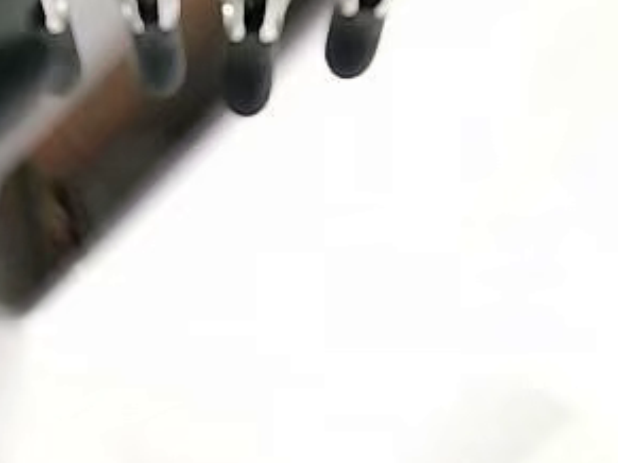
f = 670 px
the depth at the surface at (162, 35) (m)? Depth: 0.176 meters.
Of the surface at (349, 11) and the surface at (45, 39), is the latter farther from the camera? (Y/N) N
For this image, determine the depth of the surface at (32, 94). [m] Maybe 0.062 meters.
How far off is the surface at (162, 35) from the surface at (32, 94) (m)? approx 0.121 meters
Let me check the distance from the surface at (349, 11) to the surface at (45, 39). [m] The distance is about 0.123 meters.
